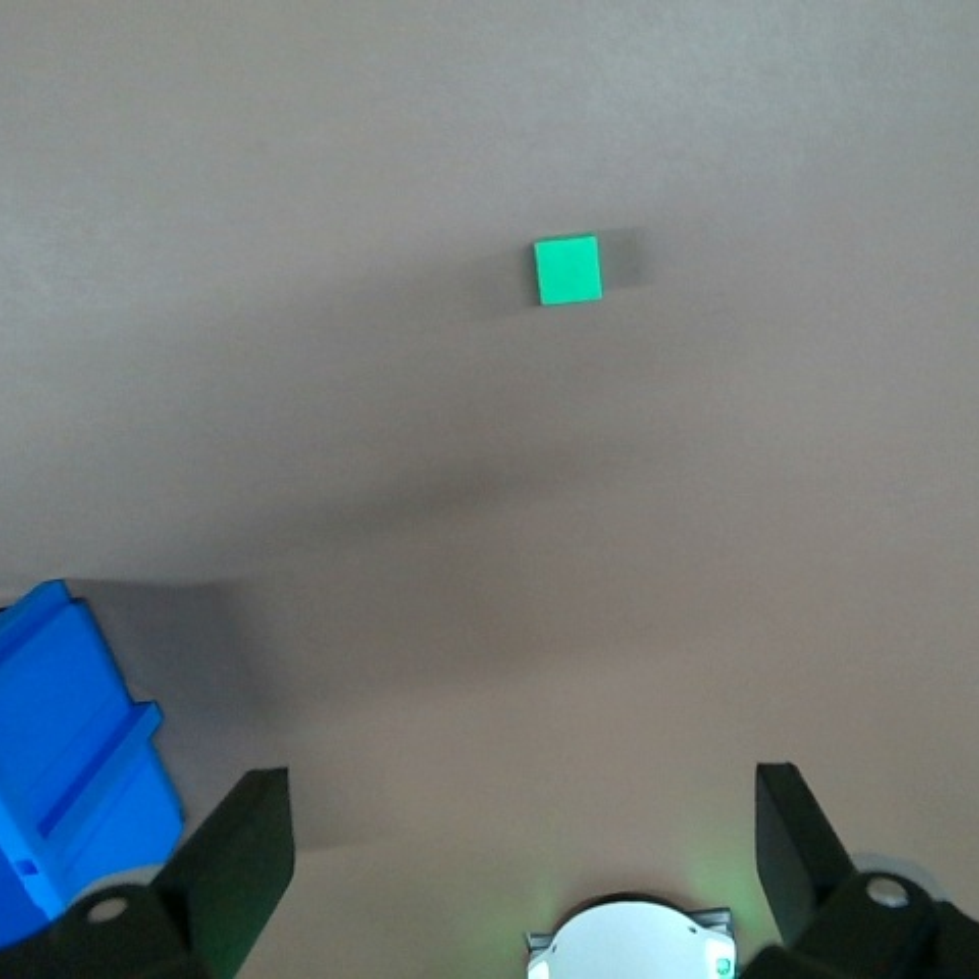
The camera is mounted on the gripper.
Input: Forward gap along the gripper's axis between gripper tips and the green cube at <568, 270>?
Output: 31 centimeters ahead.
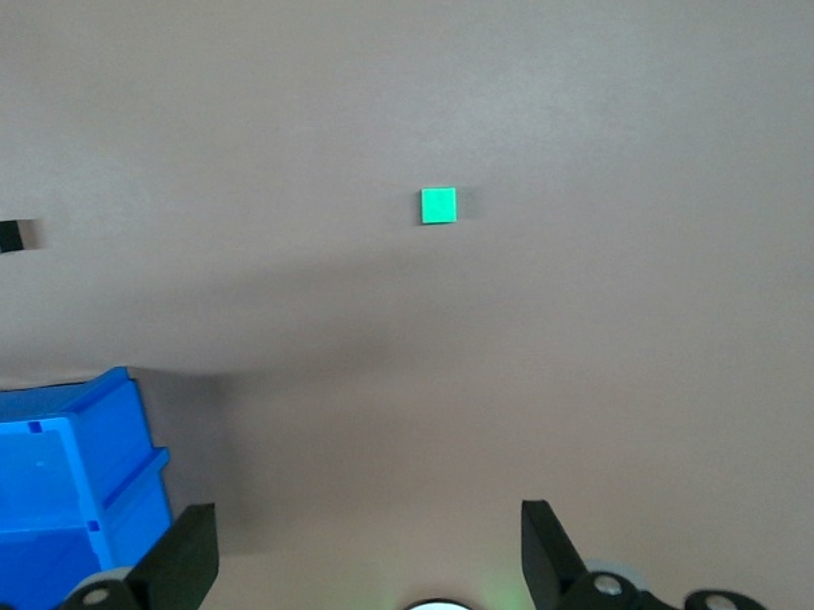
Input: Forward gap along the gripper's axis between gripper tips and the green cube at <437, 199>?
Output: 40 centimeters ahead.
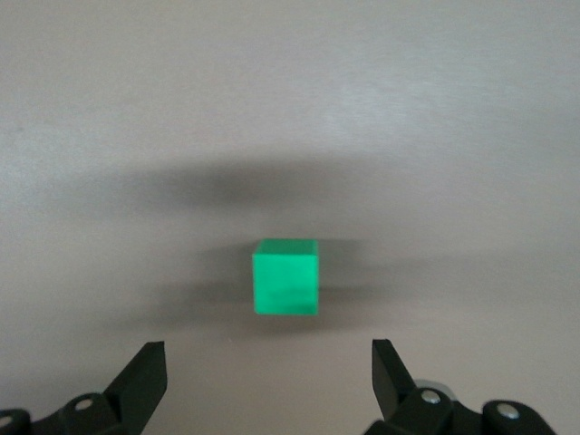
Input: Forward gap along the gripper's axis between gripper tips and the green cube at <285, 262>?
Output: 3 centimeters ahead.
